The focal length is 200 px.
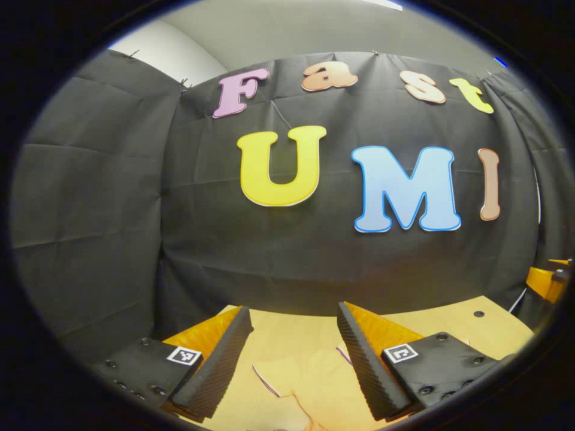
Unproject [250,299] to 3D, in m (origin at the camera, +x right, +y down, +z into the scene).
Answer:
(-0.152, 0.380, 0.694)

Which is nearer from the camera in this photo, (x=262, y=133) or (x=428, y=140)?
(x=428, y=140)

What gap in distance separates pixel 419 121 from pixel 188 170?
3.285ft

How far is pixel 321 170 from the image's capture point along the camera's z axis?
61.8 cm

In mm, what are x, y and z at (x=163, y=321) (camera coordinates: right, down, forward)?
(-680, 635, 715)

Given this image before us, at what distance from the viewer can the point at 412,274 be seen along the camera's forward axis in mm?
522

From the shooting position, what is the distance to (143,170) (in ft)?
2.429

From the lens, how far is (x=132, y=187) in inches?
26.58

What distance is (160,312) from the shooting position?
28.40 inches

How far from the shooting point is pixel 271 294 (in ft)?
2.201

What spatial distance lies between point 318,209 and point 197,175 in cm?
55.2

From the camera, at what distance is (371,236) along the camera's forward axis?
56.4 centimetres

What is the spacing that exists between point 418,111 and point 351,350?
33.55 inches

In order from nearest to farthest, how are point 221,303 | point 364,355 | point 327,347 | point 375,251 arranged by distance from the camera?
1. point 364,355
2. point 327,347
3. point 375,251
4. point 221,303

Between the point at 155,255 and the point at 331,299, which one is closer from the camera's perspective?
the point at 331,299

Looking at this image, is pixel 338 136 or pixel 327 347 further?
pixel 338 136

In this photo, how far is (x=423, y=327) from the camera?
357 mm

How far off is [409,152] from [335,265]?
513mm

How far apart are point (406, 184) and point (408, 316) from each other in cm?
49.4

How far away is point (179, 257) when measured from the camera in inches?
30.72

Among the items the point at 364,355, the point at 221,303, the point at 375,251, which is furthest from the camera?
the point at 221,303

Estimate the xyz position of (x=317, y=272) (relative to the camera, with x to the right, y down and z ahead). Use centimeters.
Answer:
(10.0, 22.2, 62.2)

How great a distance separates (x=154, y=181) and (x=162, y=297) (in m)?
0.703
